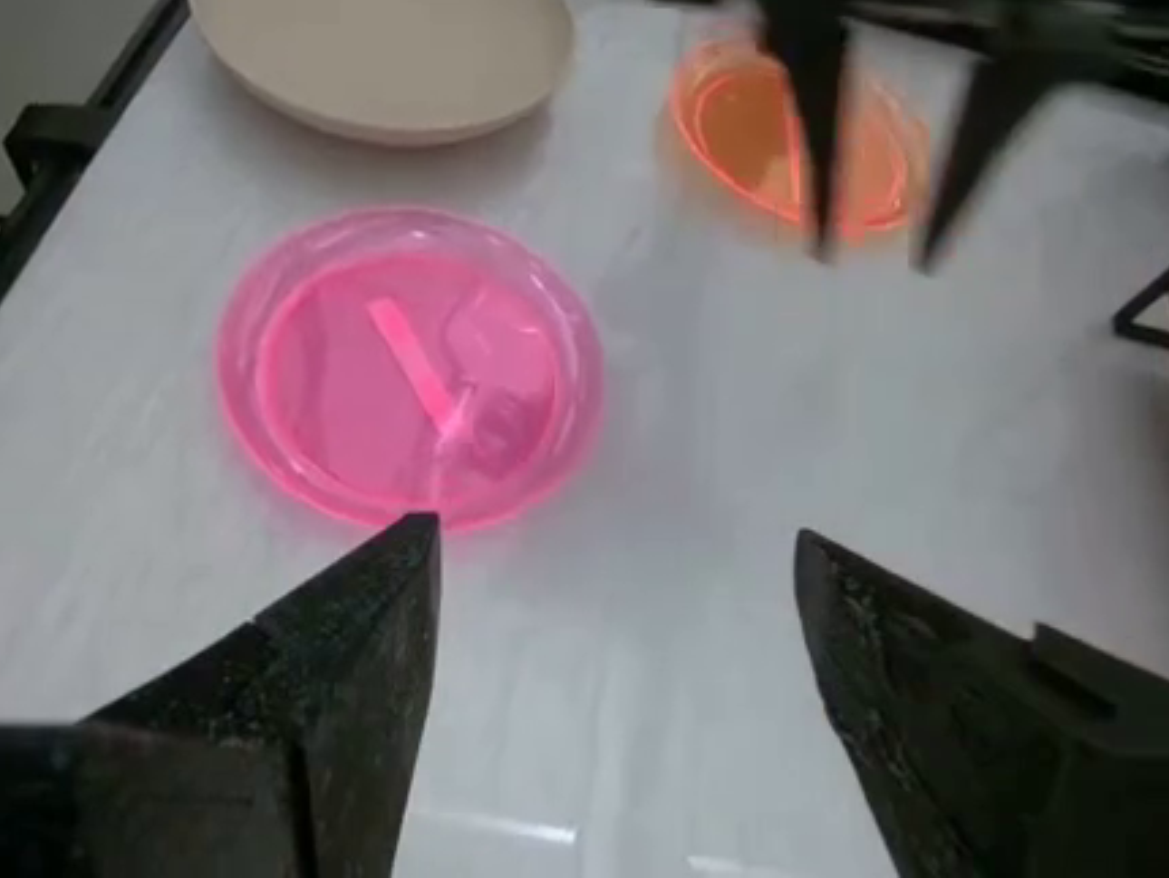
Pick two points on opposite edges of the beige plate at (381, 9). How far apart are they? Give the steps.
Actual span ≈ 19.7 cm
Opposite edges: (194, 23), (572, 23)
Span in the image = 572 - 194 = 378 px
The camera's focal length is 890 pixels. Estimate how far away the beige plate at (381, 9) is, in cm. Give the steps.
Distance from the camera = focal length · actual span / span in the image = 890 · 19.7 / 378 = 46.4 cm
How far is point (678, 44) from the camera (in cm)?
51.8
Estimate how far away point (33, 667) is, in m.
0.281
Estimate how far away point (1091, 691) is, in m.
0.063
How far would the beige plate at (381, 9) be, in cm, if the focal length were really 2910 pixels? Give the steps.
Distance from the camera = focal length · actual span / span in the image = 2910 · 19.7 / 378 = 151.7 cm
